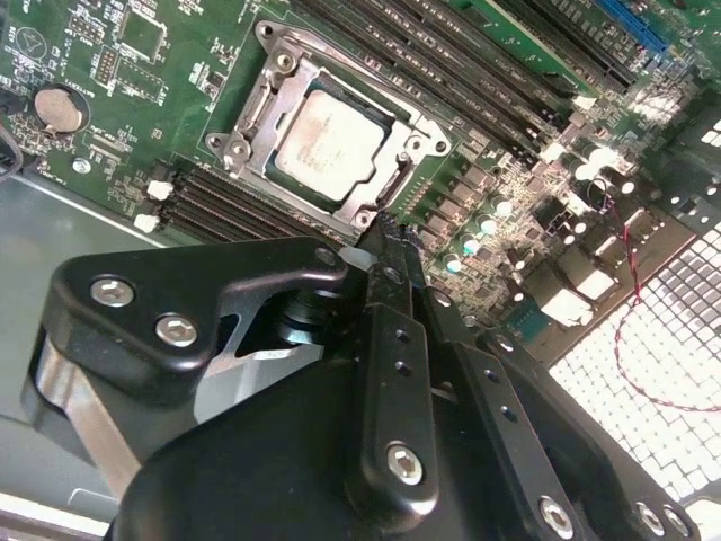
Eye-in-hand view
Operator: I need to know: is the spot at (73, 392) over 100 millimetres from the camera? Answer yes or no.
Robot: No
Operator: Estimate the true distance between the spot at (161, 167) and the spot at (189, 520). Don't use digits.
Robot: One hundred eighty-six millimetres
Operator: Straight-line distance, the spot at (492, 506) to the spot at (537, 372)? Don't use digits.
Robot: Forty-seven millimetres
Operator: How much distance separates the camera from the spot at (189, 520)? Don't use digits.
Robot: Fifty millimetres
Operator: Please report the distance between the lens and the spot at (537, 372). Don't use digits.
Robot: One hundred eight millimetres
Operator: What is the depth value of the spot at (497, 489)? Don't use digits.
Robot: Sixty-eight millimetres
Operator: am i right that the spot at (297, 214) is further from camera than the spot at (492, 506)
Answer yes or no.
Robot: Yes
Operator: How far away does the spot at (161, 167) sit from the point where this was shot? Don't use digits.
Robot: Two hundred four millimetres
